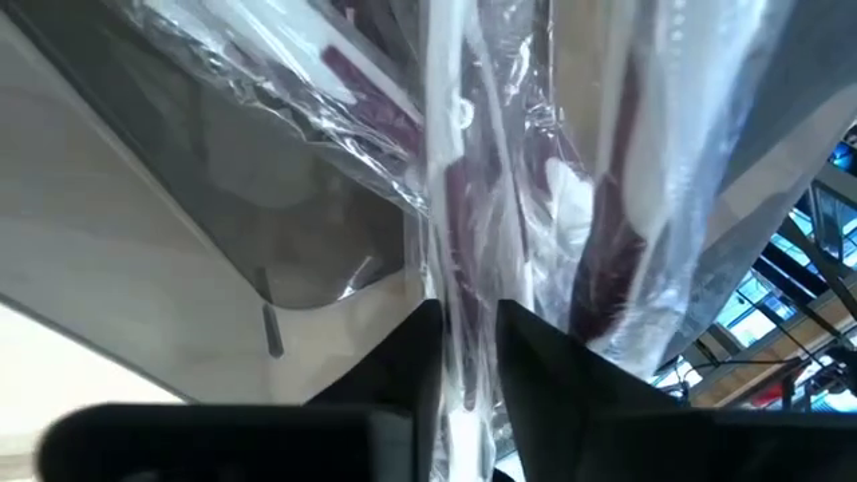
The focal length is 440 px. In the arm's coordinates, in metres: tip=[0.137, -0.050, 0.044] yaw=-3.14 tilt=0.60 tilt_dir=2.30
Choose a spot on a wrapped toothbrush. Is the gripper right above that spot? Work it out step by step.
Wrapped toothbrush: pixel (449, 241)
Where the gripper would land: (467, 309)
Error right in the image ~ 0.000 m
Error up in the image ~ 0.013 m
Image right, in the arm's axes = (cos(yaw), sin(yaw)) = (cos(-3.14), sin(-3.14)) = (-1.000, -0.002)
Image up, in the arm's axes = (-sin(yaw), cos(yaw)) = (0.002, -1.000)
Move = error right * image right + error up * image up = 0.000 * (-1.000, -0.002) + 0.013 * (0.002, -1.000) = (0.000, -0.013) m
Target = tip + move = (0.137, -0.050) + (0.000, -0.013) = (0.137, -0.063) m
Distance to move = sqrt(0.000**2 + (-0.013)**2) = 0.013 m
Lined up (within 0.02 m)? 0.013 < 0.02, so yes
